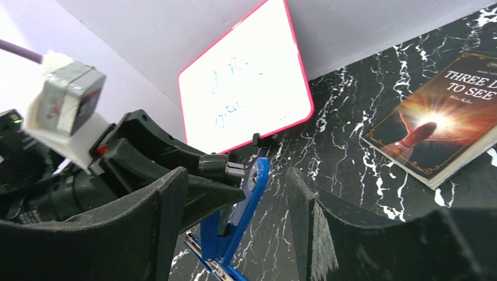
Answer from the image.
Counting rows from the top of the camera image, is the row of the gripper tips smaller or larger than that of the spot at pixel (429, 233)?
The row number is smaller for the gripper tips.
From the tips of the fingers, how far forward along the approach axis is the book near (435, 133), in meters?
0.145 m ahead.
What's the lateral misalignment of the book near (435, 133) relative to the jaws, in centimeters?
Approximately 26.5 cm right.
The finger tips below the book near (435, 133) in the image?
Yes.
